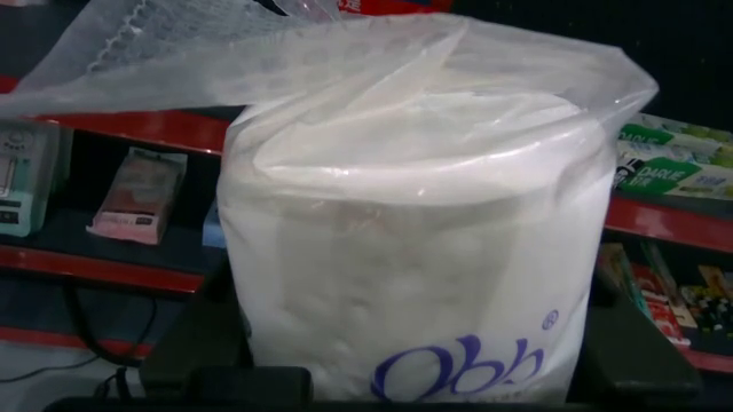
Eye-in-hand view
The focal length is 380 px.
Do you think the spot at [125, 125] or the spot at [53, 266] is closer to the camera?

The spot at [125, 125].

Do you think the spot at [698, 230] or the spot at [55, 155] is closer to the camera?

The spot at [698, 230].

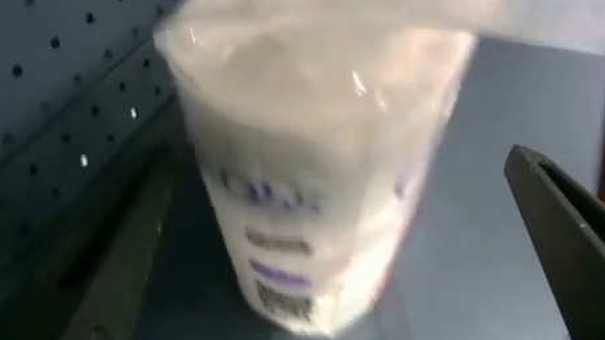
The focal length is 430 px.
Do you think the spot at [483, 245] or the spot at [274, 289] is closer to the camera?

The spot at [274, 289].

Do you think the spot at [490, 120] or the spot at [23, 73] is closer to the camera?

The spot at [23, 73].

